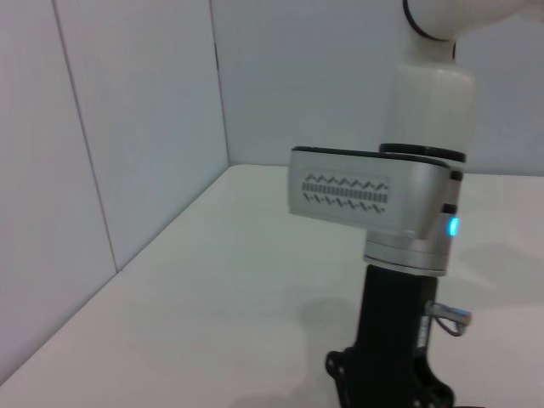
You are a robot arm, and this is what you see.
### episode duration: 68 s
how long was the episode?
The episode was 68 s long.

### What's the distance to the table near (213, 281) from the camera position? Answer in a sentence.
The distance between the camera and the table near (213, 281) comes out to 0.64 m.

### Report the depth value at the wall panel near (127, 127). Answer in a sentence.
In camera coordinates, the wall panel near (127, 127) has a depth of 0.67 m.

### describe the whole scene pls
A robot arm comes down from the top right over a plain pale surface. It has white and silver sections, a boxy vented part sticking out to the left, and a black end pointing down. White panels enclose the area at the left and back, and nothing else seems to be on the surface.

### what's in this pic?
A white and silver robot arm with a black lower section, over a pale surface with white panels behind it.

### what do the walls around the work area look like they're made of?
Smooth white panels, maybe plastic or painted board

